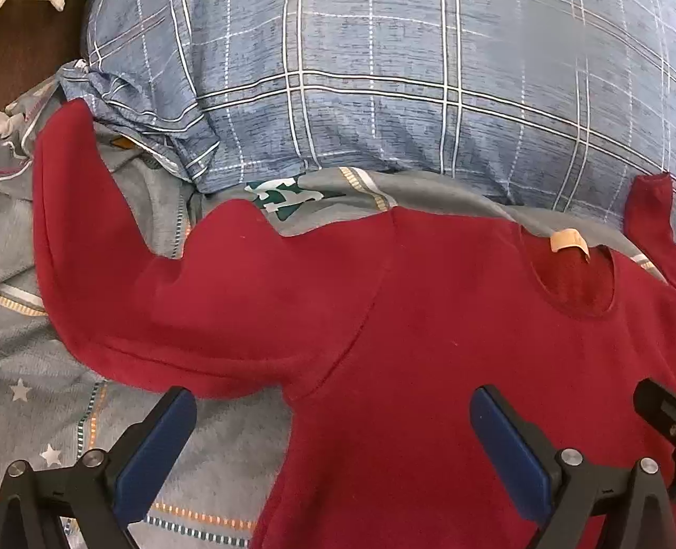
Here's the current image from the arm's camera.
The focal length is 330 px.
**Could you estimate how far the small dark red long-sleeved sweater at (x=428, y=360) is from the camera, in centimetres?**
15.9 centimetres

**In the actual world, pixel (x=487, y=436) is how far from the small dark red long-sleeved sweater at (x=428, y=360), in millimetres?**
70 millimetres

